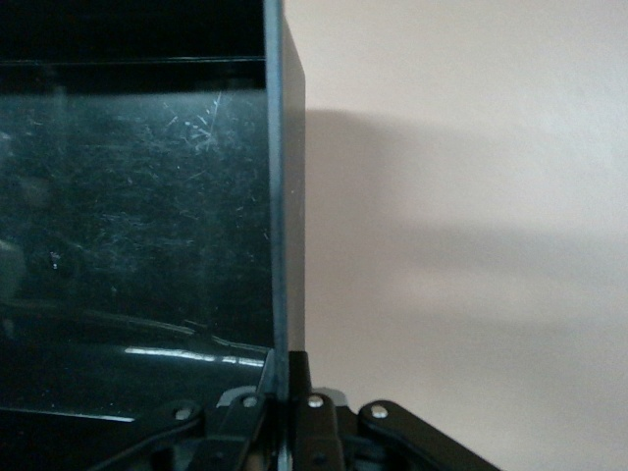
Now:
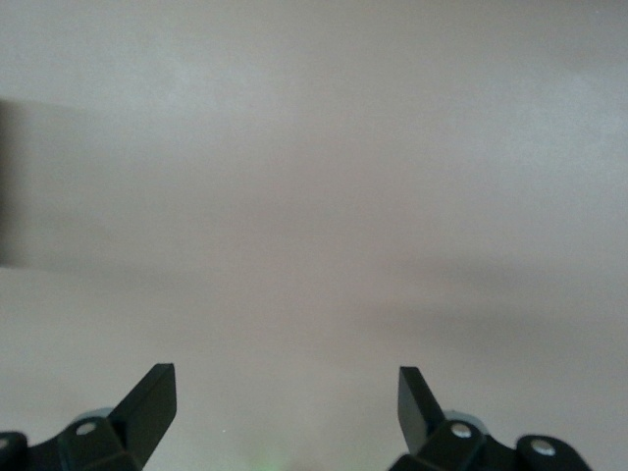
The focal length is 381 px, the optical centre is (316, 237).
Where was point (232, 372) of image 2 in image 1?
out of view
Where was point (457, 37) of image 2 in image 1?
out of view
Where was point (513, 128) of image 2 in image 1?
out of view
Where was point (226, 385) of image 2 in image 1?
out of view
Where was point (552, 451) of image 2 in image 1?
on the gripper
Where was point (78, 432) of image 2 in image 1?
on the gripper
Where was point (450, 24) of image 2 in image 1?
out of view
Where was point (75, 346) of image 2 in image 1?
out of view
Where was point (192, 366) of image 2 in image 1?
out of view
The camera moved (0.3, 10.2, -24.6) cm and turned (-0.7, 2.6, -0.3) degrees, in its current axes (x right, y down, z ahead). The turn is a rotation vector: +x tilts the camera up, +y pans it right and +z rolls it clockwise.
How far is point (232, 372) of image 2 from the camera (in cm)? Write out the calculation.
Same point in image 1: out of view, so can't triangulate
Depth by eye: about 61.0 cm
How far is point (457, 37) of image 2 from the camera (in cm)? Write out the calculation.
Same point in image 1: out of view, so can't triangulate
Depth by eye: about 49.2 cm
